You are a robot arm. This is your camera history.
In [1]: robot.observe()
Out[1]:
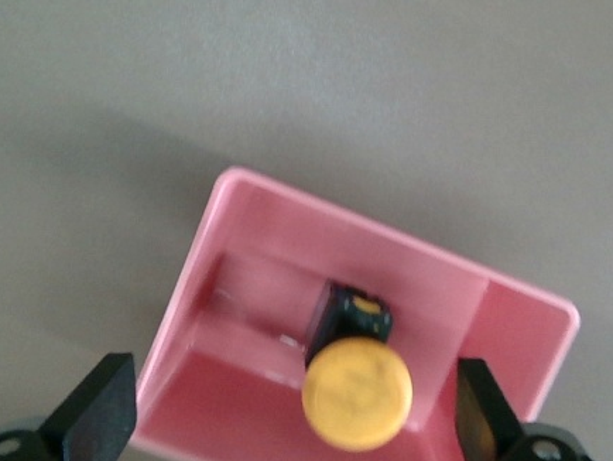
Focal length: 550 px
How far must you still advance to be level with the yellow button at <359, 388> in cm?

2.4

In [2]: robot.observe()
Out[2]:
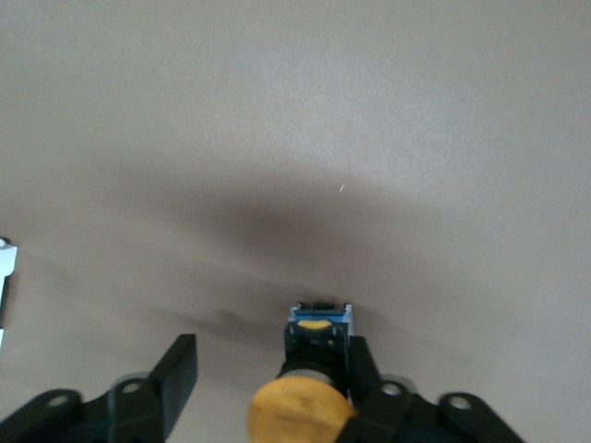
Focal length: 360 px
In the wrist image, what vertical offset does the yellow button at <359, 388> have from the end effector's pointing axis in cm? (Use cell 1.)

1.9 down

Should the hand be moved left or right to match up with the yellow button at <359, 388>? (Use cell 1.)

right

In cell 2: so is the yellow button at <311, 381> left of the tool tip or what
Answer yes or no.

No

